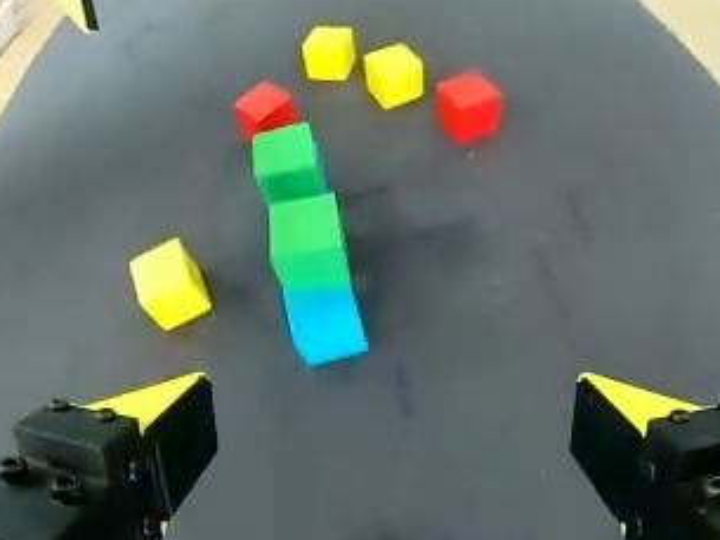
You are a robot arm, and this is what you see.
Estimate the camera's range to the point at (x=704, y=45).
around 1543 mm
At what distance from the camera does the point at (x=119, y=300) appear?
around 272 mm
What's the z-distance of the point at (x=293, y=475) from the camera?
around 208 mm
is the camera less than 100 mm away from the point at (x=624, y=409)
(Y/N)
Y
